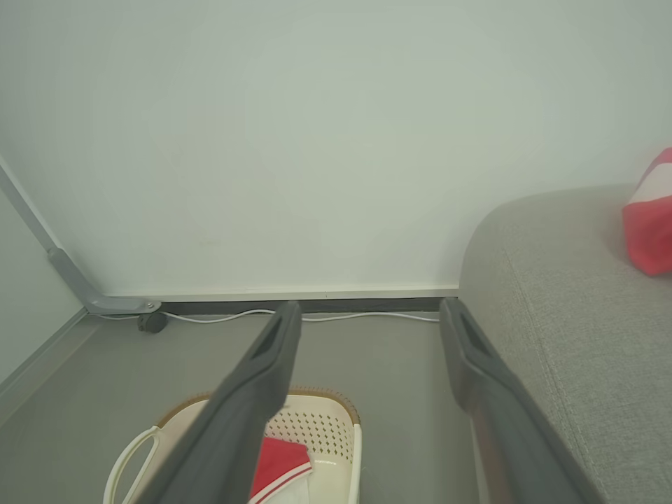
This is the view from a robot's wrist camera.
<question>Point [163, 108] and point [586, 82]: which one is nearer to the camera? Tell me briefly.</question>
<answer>Point [586, 82], it seems.</answer>
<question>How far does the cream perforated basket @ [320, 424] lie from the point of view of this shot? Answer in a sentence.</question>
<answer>It's roughly 51.2 cm from the lens.</answer>
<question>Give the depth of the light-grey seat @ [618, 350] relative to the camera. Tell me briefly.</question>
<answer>21.9 cm.</answer>
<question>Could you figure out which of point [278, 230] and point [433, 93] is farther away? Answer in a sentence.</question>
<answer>It would be point [278, 230].</answer>
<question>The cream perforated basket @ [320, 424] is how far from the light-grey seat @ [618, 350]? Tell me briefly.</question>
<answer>Around 41.8 cm, point to point.</answer>
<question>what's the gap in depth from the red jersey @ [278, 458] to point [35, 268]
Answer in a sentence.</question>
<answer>It's 33.0 cm deeper.</answer>
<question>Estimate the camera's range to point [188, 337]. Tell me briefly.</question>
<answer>Depth: 89.3 cm.</answer>
